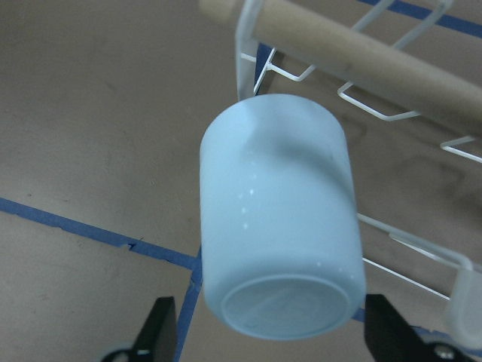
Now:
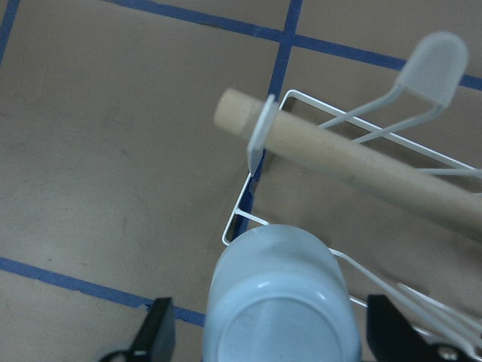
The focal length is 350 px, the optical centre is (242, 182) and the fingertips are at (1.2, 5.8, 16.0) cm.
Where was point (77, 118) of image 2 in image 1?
[61, 48]
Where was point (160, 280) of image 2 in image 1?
[144, 220]
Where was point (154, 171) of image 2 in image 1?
[142, 107]
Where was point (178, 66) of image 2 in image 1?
out of view
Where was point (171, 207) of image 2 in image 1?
[158, 145]
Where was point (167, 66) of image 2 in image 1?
out of view
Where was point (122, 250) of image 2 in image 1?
[105, 187]
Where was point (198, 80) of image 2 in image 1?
[190, 12]
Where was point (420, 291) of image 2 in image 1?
[412, 234]
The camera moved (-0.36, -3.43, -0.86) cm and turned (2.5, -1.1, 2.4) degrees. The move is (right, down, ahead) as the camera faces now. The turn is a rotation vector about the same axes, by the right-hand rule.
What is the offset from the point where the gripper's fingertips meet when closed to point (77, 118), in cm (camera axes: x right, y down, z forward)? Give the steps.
In image 1: (61, 48)
Lens distortion: small
With the camera's turn undone = (61, 48) rotated by (-2.5, 1.1, -2.4) degrees = (67, 74)
Disparity in y = 74 − 118 = -44 px
Pixels from centre = 74 − 182 = -108 px
Depth = (focal length × move down − pixels from centre × move ahead) / disparity = (350 × (-3.43) − (-108) × (-0.86)) / (-44) = (-1200.5 − 92.88) / (-44) = -1293.38 / (-44) = 29.4 cm
Right of the camera = (x − centre x) × depth / focal length = (77 − 242) × 29.4 / 350 = -13.9 cm
Down from the camera = (y − centre y) × depth / focal length = (118 − 182) × 29.4 / 350 = -5.4 cm
Offset = (right, down, depth) − fingertips = (-13.9, -5.4, 29.4) − (1.2, 5.8, 16.0) = (-15.1, -11.2, 13.4) cm
Would the fingertips close on that exact spot? no
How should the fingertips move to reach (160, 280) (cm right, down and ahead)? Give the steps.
In image 1: (144, 220)
Lens distortion: small
With the camera's turn undone = (144, 220) rotated by (-2.5, 1.1, -2.4) degrees = (153, 239)
Disparity in y = 239 − 280 = -41 px
Pixels from centre = 239 − 182 = 57 px
Depth = (focal length × move down − pixels from centre × move ahead) / disparity = (350 × (-3.43) − 57 × (-0.86)) / (-41) = (-1200.5 − (-49.02)) / (-41) = -1151.48 / (-41) = 28.1 cm
Right of the camera = (x − centre x) × depth / focal length = (160 − 242) × 28.1 / 350 = -6.6 cm
Down from the camera = (y − centre y) × depth / focal length = (280 − 182) × 28.1 / 350 = 7.9 cm
Offset = (right, down, depth) − fingertips = (-6.6, 7.9, 28.1) − (1.2, 5.8, 16.0) = (-7.8, 2.1, 12.1) cm
Would the fingertips close on that exact spot? no
